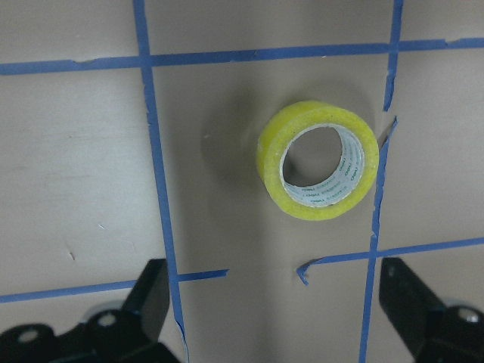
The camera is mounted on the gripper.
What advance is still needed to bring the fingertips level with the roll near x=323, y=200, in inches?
About 7.6 in.
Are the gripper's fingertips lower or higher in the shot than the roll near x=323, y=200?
Lower.
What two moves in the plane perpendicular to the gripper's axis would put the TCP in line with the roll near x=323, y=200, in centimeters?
Right by 5.8 cm, down by 2.1 cm.
